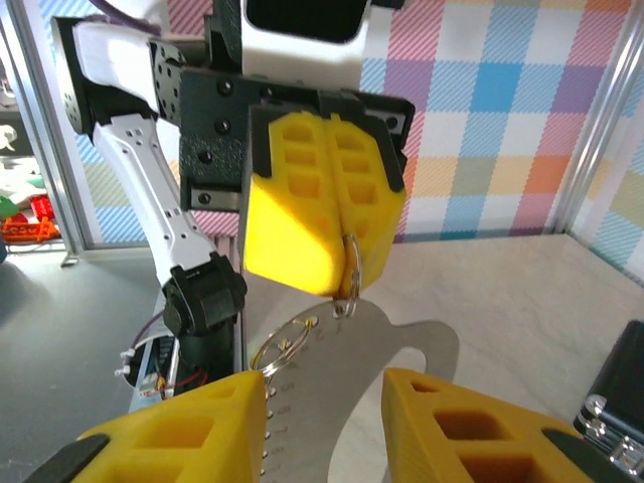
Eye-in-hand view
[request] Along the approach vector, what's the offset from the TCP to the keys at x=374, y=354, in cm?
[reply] 4 cm
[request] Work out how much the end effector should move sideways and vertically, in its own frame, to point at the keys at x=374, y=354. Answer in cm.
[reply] right 2 cm, down 2 cm
